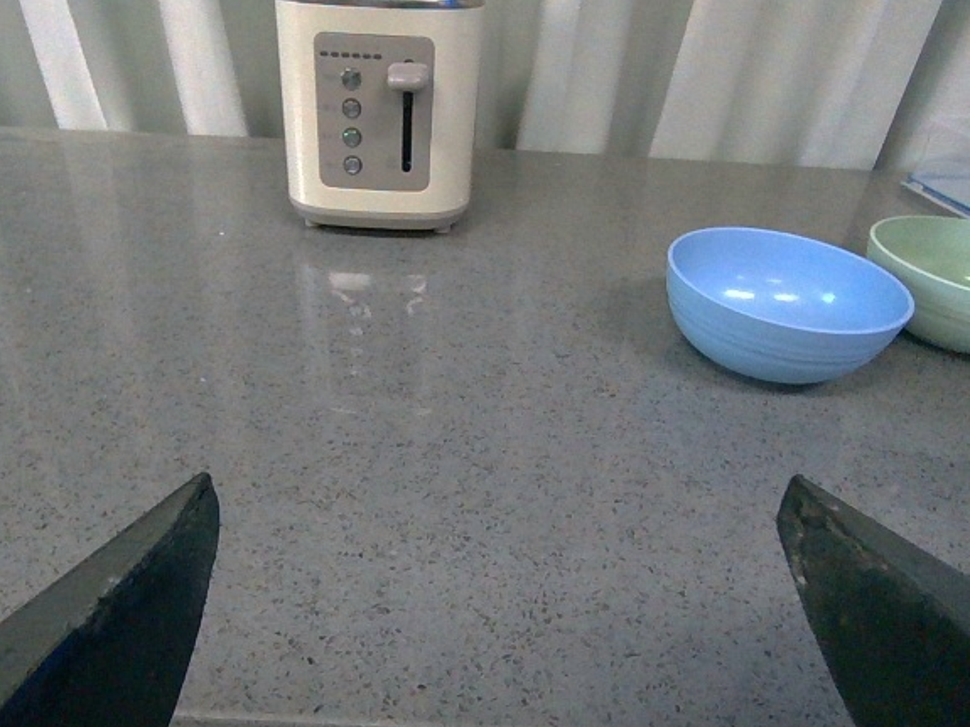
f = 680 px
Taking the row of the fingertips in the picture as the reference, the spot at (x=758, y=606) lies below it.
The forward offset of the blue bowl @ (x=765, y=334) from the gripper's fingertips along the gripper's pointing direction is 224 mm.
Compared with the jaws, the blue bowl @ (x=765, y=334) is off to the right.
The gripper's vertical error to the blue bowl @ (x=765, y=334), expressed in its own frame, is 91 mm down.
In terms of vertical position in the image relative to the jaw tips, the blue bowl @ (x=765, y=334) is further up.
